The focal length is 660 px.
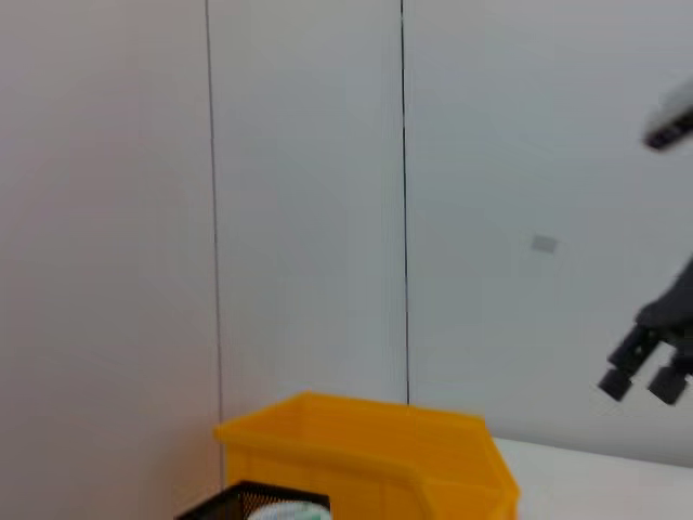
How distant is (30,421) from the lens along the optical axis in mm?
473

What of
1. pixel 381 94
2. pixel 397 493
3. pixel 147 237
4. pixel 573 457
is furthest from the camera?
pixel 381 94

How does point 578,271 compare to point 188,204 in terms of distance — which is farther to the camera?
point 578,271

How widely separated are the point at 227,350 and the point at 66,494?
19.8 cm

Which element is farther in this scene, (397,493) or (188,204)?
(188,204)

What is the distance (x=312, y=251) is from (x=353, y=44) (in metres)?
0.284

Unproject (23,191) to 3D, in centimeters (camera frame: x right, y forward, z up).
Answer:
(-22.2, 46.8, 5.1)

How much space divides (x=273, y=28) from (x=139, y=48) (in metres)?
0.196

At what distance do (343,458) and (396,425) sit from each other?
0.423 feet

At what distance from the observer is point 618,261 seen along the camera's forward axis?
2.716 feet

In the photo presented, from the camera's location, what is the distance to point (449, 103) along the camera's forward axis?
3.040 ft

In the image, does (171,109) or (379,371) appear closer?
(171,109)

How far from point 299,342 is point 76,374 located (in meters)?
0.290

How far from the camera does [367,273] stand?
2.903 feet

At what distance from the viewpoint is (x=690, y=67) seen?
77.6cm

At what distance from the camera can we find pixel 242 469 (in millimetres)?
542

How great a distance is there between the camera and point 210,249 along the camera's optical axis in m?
0.627

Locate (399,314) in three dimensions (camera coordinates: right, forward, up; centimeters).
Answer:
(8.7, 96.4, -7.6)

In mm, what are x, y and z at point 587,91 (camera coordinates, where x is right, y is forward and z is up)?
(310, 832, 215)

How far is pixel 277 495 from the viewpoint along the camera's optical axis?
45.6 centimetres

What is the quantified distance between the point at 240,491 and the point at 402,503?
11.3cm

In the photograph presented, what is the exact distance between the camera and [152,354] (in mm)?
567

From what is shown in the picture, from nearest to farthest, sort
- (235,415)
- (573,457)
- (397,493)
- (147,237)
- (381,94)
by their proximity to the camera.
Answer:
(397,493) → (147,237) → (235,415) → (573,457) → (381,94)
